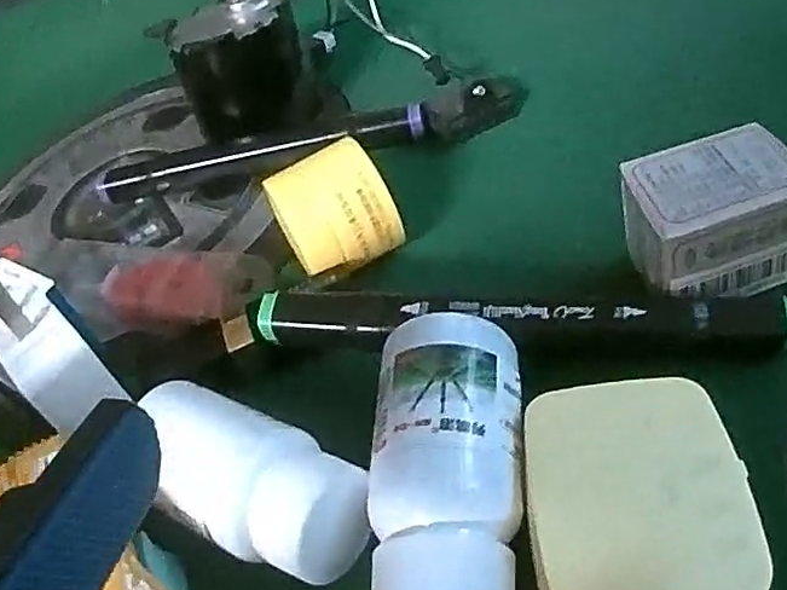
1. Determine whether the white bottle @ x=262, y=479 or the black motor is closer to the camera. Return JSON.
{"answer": "white bottle"}
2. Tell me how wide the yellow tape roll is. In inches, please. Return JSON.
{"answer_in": 1.4}
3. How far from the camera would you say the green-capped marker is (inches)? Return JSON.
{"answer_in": 7.7}
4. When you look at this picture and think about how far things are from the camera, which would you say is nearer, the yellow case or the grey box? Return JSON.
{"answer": "yellow case"}
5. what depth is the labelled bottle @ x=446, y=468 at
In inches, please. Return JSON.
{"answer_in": 5.7}
